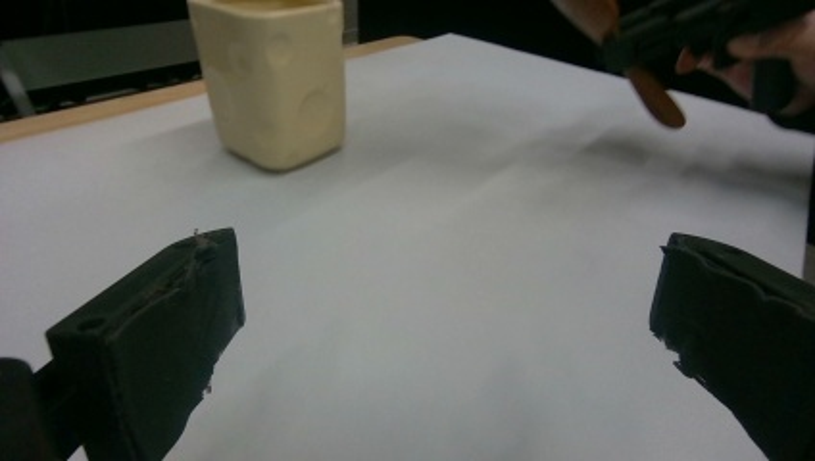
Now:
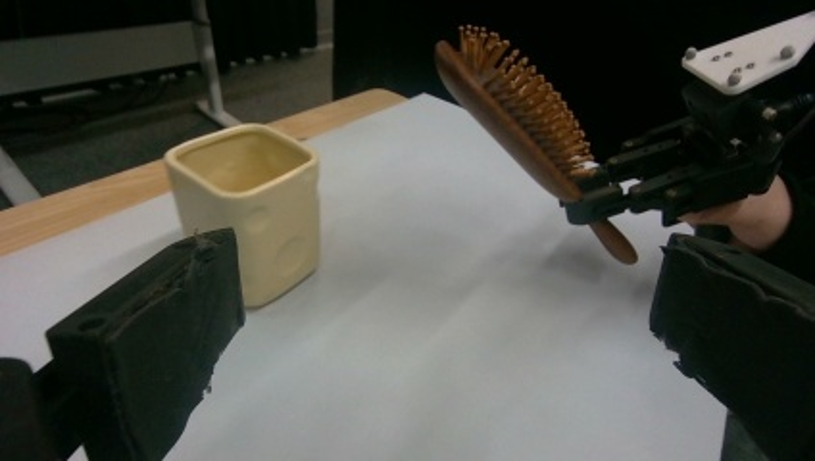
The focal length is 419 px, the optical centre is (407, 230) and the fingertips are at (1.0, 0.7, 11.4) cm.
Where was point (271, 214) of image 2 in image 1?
[293, 47]
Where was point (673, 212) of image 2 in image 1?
[725, 33]
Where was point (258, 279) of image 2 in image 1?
[281, 131]
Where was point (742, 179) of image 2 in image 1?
out of view
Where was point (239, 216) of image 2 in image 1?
[260, 41]
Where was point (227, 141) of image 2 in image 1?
out of view
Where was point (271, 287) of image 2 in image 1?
[296, 146]
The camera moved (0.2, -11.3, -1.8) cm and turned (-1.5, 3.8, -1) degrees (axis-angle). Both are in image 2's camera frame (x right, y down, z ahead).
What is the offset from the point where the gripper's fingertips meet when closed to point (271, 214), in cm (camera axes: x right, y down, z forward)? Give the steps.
In image 1: (293, 47)
Lens distortion: small
With the camera's turn undone = (293, 47) rotated by (1.5, -3.8, 1) degrees = (264, 28)
Parallax in y = 28 − 214 = -186 px
Pixels from centre = 28 − 230 = -202 px
Depth = (focal length × move down − pixels from centre × move ahead) ÷ parallax = (419 × (-11.3) − (-202) × (-1.8)) ÷ (-186) = (-4734.7 − 363.6) ÷ (-186) = -5098.3 ÷ (-186) = 27.4 cm
Right of the camera = (x − centre x) × depth ÷ focal length = (271 − 407) × 27.4 ÷ 419 = -8.9 cm
Down from the camera = (y − centre y) × depth ÷ focal length = (214 − 230) × 27.4 ÷ 419 = -1.0 cm
From the fingertips = (right, down, depth) − fingertips = (-8.9, -1.0, 27.4) − (1.0, 0.7, 11.4) = (-9.9, -1.7, 16.0) cm
If I closed now, would that point be between the fingertips? no
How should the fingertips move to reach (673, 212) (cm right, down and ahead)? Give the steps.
In image 1: (725, 33)
Lens distortion: small
With the camera's turn undone = (725, 33) rotated by (1.5, -3.8, 1) degrees = (690, 34)
Parallax in y = 34 − 212 = -178 px
Pixels from centre = 34 − 230 = -196 px
Depth = (focal length × move down − pixels from centre × move ahead) ÷ parallax = (419 × (-11.3) − (-196) × (-1.8)) ÷ (-178) = (-4734.7 − 352.8) ÷ (-178) = -5087.5 ÷ (-178) = 28.6 cm
Right of the camera ≈ 18.4 cm
Down from the camera ≈ -1.3 cm
From the fingertips = (right, down, depth) − fingertips = (18.4, -1.3, 28.6) − (1.0, 0.7, 11.4) = (17.4, -2.0, 17.2) cm
If I closed now, would that point be between the fingertips? no
